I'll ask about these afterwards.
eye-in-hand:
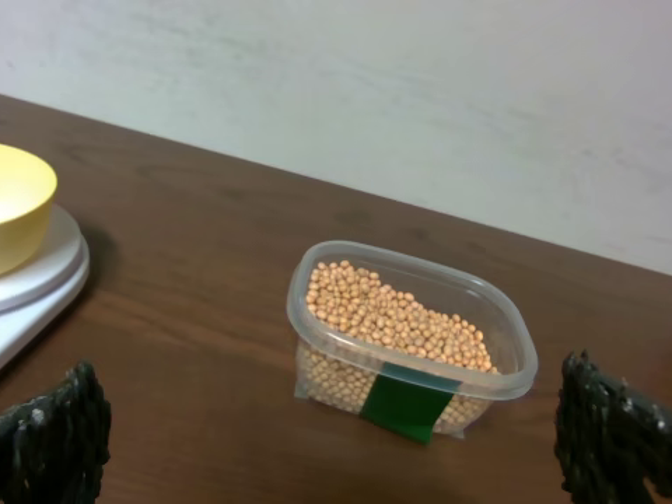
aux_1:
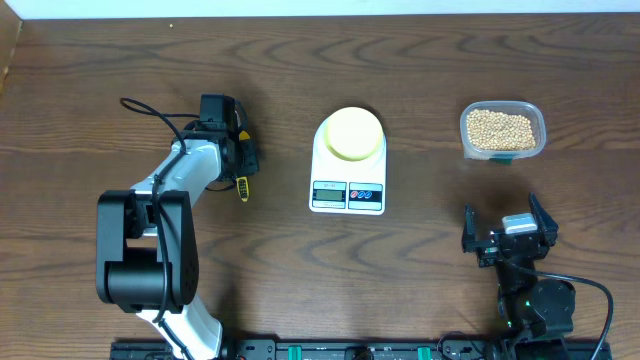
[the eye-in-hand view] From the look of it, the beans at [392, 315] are 0.317 m from the camera.
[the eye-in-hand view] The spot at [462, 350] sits 0.311 m from the camera.
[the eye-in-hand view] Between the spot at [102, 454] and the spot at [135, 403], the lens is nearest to the spot at [102, 454].
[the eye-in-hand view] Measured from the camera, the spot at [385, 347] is 0.256 m away.
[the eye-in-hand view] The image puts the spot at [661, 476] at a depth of 0.070 m.
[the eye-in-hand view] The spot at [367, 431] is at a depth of 0.291 m.
